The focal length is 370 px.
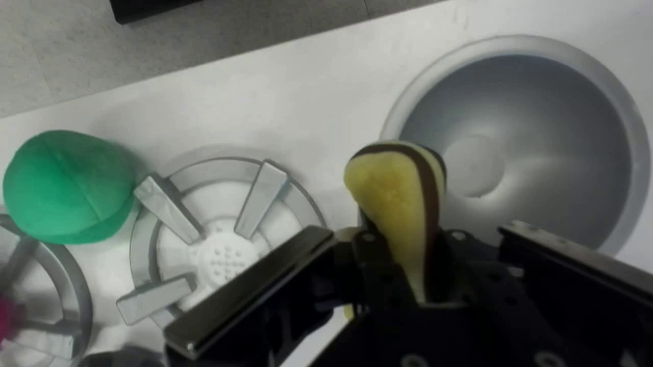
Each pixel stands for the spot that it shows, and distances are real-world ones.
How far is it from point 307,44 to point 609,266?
0.662 ft

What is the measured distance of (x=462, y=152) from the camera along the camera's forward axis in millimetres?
244

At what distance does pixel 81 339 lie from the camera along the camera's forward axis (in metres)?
0.265

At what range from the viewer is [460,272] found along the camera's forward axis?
3.99 inches

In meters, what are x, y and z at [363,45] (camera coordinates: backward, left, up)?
(-0.242, -0.023, 0.091)

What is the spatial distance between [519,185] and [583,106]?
2.27 inches

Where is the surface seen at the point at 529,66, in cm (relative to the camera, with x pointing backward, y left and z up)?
(-22.6, -12.2, 7.2)

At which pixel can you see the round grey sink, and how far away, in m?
[555, 133], 0.230 m

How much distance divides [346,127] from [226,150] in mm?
82

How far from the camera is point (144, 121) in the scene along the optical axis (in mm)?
256

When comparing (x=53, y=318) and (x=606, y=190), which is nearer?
(x=606, y=190)

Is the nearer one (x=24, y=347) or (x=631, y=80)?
(x=631, y=80)

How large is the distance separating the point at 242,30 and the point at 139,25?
0.203m

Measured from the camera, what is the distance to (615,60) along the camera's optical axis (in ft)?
0.744

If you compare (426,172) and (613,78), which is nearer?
(426,172)

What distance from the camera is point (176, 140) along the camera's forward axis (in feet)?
0.838

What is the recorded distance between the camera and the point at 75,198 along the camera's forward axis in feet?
0.668

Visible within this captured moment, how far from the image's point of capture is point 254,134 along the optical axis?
0.825 ft
